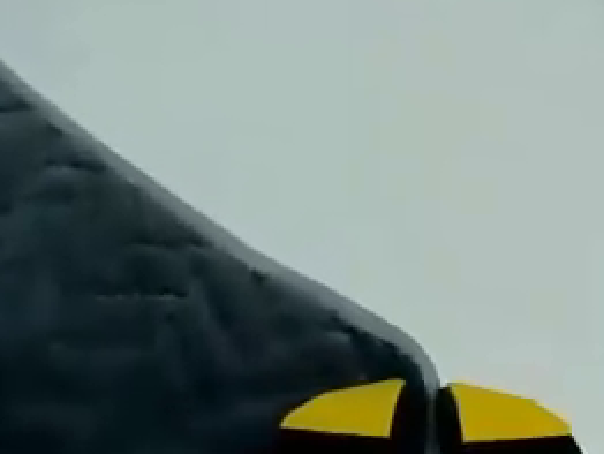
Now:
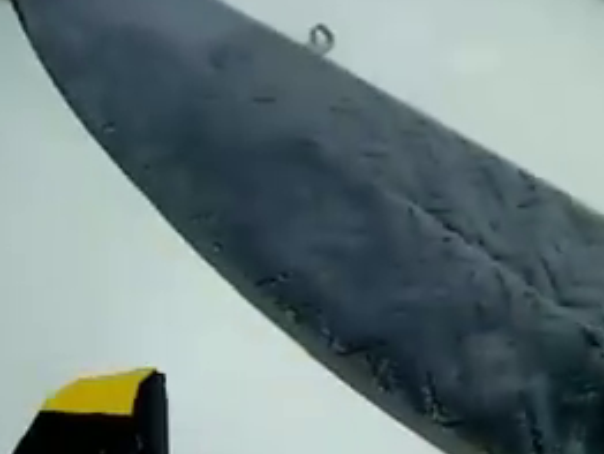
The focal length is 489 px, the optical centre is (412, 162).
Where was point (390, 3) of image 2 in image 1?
out of view
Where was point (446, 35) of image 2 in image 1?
out of view
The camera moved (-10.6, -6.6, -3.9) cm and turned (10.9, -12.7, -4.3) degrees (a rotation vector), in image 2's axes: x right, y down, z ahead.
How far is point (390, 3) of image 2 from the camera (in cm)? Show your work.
In image 1: out of view, so can't triangulate
Depth ≈ 54.9 cm
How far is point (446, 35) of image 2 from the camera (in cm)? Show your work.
In image 1: out of view, so can't triangulate
Depth ≈ 50.0 cm
